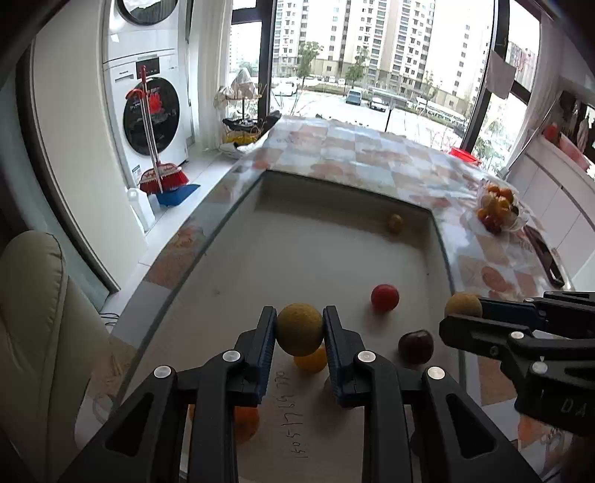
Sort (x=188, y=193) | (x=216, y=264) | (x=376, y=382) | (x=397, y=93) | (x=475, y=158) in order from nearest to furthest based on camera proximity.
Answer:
1. (x=376, y=382)
2. (x=216, y=264)
3. (x=188, y=193)
4. (x=475, y=158)
5. (x=397, y=93)

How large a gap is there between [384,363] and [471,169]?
65.8 centimetres

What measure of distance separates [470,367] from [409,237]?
0.16m

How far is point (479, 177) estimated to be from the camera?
0.45 metres

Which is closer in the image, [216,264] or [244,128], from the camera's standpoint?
[216,264]

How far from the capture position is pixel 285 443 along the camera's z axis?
0.10 meters

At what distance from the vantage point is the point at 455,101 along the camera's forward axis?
1540mm

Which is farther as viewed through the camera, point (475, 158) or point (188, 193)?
point (475, 158)

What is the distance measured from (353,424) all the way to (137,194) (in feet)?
3.71

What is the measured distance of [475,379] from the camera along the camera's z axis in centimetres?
13.5

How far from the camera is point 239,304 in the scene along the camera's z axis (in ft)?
0.56

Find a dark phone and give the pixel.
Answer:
(544, 256)

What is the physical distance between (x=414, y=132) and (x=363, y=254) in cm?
245.7

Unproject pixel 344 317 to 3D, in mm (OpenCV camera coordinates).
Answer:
(35, 49, 171)

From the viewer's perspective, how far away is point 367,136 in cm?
49.1

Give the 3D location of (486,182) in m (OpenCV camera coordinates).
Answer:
(0.372, -0.143, 0.326)

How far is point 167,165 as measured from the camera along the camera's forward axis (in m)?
0.97

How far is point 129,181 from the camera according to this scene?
949 millimetres
